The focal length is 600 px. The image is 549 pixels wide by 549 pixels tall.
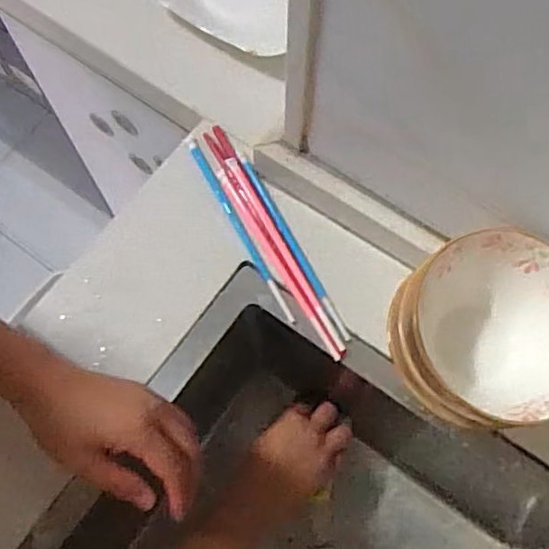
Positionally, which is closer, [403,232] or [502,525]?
[403,232]

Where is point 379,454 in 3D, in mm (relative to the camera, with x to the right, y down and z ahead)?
(113, 194, 650)

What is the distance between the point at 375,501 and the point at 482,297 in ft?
1.017

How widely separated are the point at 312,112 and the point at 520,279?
0.661 ft

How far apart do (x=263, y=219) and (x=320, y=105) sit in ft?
0.391

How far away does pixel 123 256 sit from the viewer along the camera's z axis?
535 millimetres

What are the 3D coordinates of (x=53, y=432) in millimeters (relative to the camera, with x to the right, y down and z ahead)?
(-141, 100, 390)

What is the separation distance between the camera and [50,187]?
1.489m

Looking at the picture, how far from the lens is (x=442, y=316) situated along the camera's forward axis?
44.9 cm

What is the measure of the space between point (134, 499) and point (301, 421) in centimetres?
20.8

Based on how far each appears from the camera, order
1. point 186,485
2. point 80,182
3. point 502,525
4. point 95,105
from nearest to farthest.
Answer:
point 186,485, point 502,525, point 95,105, point 80,182

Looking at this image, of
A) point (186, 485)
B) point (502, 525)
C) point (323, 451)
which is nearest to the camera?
point (186, 485)

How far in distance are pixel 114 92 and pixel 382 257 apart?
1.394ft

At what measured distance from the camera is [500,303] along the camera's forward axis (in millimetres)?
432

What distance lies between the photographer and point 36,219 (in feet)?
4.822

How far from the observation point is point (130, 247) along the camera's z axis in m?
0.539

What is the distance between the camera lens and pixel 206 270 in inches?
20.69

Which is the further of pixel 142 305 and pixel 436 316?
pixel 142 305

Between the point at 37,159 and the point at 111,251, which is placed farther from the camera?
the point at 37,159

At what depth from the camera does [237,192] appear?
0.545 m

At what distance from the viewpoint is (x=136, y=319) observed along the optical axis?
516 mm

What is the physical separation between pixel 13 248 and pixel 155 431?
1.191 meters

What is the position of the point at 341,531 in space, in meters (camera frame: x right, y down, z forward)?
(0.071, 0.273, 0.644)
